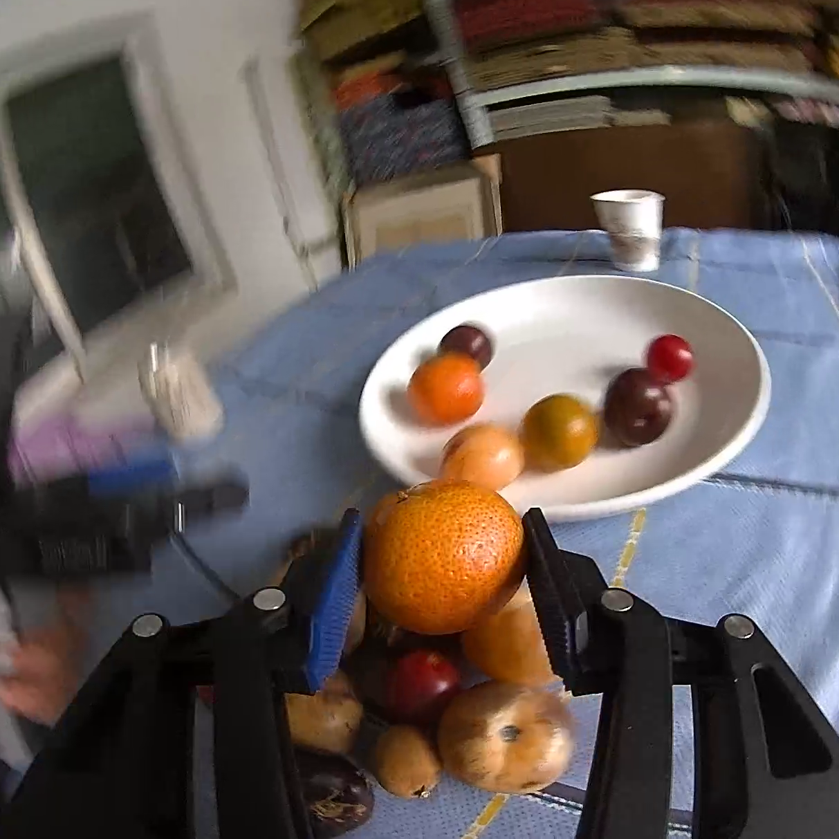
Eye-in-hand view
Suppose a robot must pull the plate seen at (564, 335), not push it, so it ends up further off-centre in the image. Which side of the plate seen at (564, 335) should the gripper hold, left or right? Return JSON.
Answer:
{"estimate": "right"}
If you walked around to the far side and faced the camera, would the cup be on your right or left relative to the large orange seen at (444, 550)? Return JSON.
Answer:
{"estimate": "left"}
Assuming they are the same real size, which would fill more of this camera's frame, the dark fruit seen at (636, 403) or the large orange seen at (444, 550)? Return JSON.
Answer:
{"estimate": "the large orange"}
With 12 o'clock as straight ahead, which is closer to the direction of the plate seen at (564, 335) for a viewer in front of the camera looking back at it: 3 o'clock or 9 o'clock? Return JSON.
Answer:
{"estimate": "9 o'clock"}
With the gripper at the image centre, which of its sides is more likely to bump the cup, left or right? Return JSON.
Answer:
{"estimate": "right"}
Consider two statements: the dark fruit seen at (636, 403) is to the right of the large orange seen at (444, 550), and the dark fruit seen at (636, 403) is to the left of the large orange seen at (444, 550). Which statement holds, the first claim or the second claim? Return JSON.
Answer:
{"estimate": "the first claim"}
